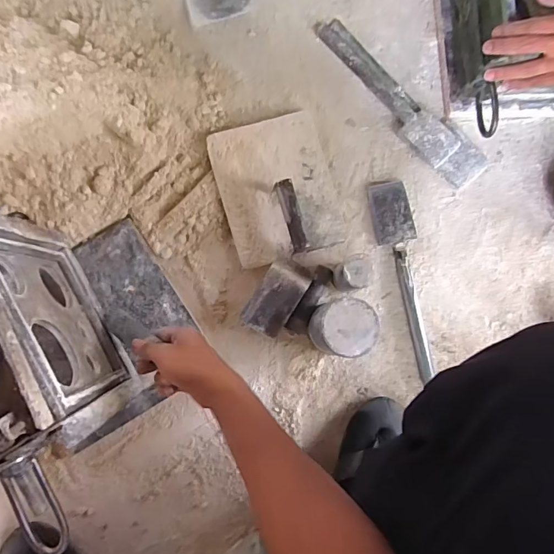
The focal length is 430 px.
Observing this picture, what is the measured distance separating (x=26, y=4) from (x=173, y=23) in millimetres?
220

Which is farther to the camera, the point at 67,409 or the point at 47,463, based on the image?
the point at 47,463

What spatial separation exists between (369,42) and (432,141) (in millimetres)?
190

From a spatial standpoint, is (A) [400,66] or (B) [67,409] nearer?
(B) [67,409]

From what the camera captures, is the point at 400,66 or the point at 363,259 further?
the point at 400,66

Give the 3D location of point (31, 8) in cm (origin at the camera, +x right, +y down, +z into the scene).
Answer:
(-37.0, -40.4, 64.2)

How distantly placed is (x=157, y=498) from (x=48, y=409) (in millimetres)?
308

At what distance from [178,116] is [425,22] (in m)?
0.410

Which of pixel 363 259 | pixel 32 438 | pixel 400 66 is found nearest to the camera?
pixel 32 438

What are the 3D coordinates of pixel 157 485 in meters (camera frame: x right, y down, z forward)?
(-0.171, 0.298, 0.601)

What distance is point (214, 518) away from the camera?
0.603 m

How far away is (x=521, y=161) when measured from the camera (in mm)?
668

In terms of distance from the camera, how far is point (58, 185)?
0.585 metres

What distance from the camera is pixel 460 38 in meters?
0.656

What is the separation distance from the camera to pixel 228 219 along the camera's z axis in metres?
0.633

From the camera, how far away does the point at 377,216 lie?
64.4 centimetres

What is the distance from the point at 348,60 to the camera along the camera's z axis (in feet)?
2.190

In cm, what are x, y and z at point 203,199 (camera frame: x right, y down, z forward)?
(-10.8, -11.3, 62.7)

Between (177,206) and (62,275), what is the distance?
0.183 metres

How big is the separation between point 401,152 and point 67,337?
1.752 ft

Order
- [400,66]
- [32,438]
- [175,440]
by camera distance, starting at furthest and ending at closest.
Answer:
1. [400,66]
2. [175,440]
3. [32,438]

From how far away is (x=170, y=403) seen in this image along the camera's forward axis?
0.616m

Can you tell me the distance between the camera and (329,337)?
0.527m
